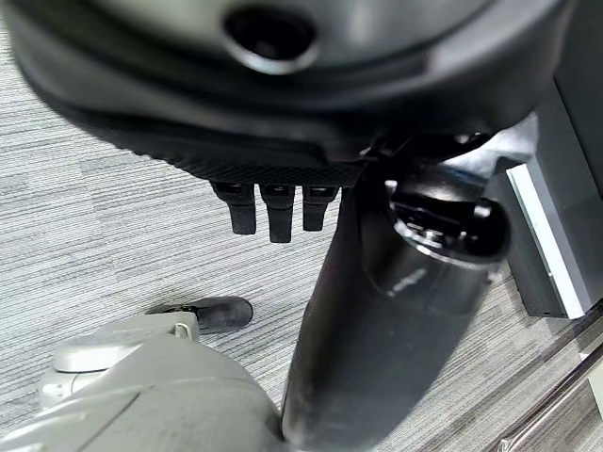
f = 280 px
Please report the distance between the lens and point (178, 241). A rough figure will do. Spell it out.
=> five hundred ninety-six millimetres
What's the straight distance from point (135, 25) over to point (192, 232)? A rough figure will do. Spell it out.
=> six hundred eleven millimetres
Measure point (524, 297) to point (329, 269), straight line. A rough figure will do. Spell it out.
=> one thousand twenty-one millimetres
How far does point (329, 269) lie from the point of view of this shot? A rough figure will do. Spell it out.
=> eighty-eight millimetres
Tell me the distance between the camera and point (462, 308). A rough figure will do. Spell it out.
=> seventy millimetres
Depth-wise, which is further back, point (135, 25) or point (524, 297)?
=> point (524, 297)
What is the true 3D distance from point (462, 308) to point (178, 241)? A rough figure will do. Spell it out.
=> six hundred sixteen millimetres
Quick one: point (429, 408) nearer the lens than point (192, 232)? (yes/no)
=> no
